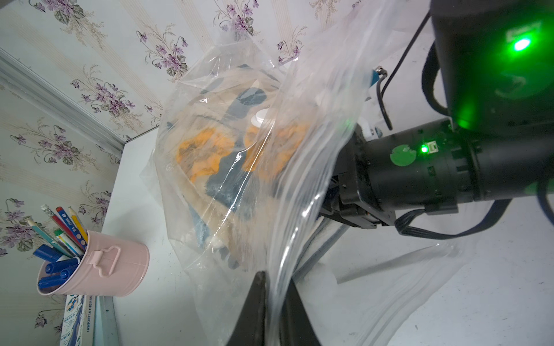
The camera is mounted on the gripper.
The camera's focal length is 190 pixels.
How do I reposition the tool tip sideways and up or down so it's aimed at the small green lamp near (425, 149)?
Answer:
Right: 10.0 centimeters and up: 4.2 centimeters
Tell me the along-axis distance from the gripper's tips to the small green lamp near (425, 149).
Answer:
Around 5.8 centimeters
